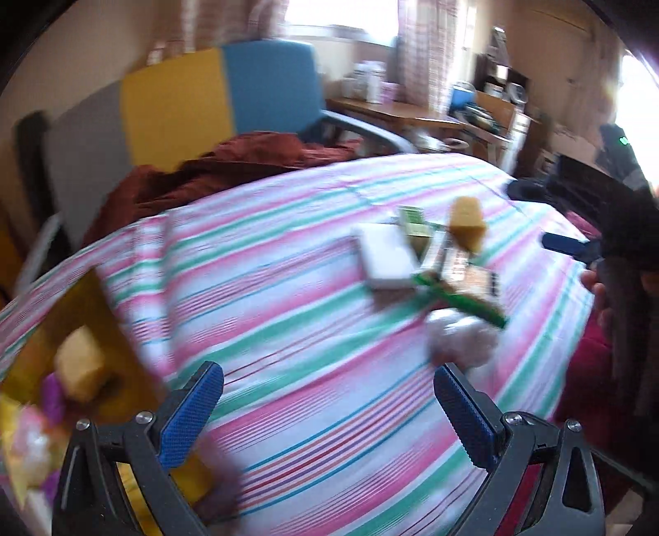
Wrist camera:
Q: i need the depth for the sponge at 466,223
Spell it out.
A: twenty-eight centimetres
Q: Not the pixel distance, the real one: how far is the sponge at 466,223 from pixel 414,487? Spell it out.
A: twenty-nine centimetres
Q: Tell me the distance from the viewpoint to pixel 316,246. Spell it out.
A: thirty centimetres
